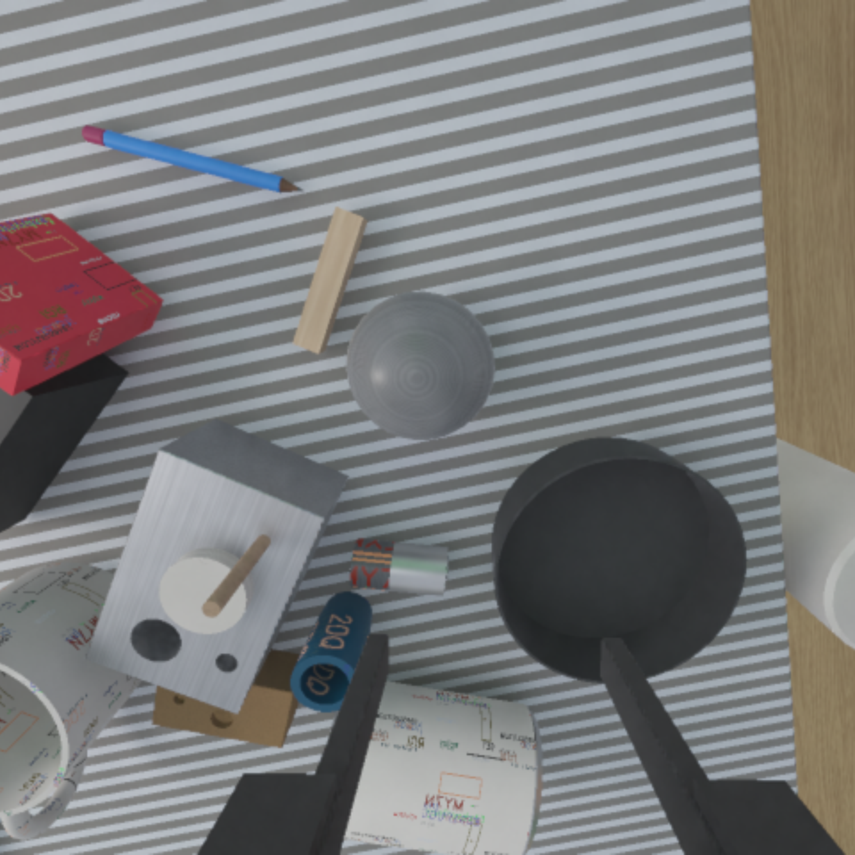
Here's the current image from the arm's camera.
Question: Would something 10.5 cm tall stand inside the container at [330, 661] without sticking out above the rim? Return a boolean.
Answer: False

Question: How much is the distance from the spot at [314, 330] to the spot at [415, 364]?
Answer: 7.5 cm

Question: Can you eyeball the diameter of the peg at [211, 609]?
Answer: 0.6 cm

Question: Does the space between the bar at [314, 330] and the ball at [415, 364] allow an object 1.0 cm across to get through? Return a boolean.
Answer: True

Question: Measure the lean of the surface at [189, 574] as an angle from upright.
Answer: 90°

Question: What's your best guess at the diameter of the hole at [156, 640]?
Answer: 2.3 cm

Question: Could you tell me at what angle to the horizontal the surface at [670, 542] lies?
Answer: 0°

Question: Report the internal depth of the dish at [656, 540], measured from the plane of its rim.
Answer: 3.5 cm

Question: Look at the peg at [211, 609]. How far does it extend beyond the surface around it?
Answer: 5.2 cm

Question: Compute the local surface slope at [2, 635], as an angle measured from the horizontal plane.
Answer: 90°

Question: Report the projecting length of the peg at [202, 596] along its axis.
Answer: 0.9 cm

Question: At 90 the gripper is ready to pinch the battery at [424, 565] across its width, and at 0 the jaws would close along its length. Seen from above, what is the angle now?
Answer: 6°

